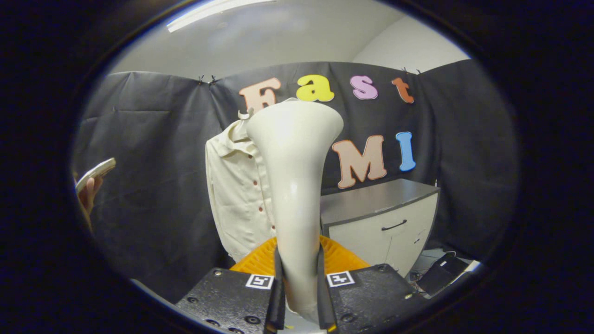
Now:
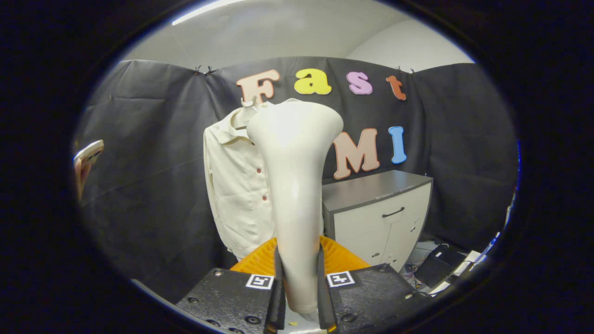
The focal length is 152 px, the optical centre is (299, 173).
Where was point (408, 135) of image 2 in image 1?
[417, 140]
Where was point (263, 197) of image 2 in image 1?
[260, 208]
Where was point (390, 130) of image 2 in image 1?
[398, 136]
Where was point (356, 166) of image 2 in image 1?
[361, 175]
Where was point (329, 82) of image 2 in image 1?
[331, 88]
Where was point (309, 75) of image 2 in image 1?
[311, 82]
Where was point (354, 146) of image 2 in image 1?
[359, 155]
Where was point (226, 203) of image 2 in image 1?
[225, 212]
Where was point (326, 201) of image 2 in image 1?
[326, 211]
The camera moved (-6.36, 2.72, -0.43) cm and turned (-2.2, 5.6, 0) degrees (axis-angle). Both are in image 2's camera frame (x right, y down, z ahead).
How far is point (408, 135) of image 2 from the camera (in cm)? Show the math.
Match in image 1: (417, 140)
Lens distortion: too large to triangulate
Estimated depth ≈ 90.5 cm
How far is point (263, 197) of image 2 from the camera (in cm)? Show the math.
Match in image 1: (260, 208)
Lens distortion: too large to triangulate
Estimated depth ≈ 48.4 cm
